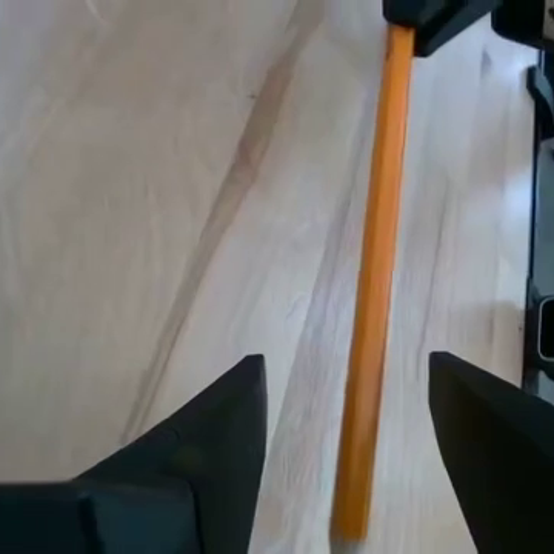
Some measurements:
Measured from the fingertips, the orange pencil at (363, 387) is 1.4 cm away.
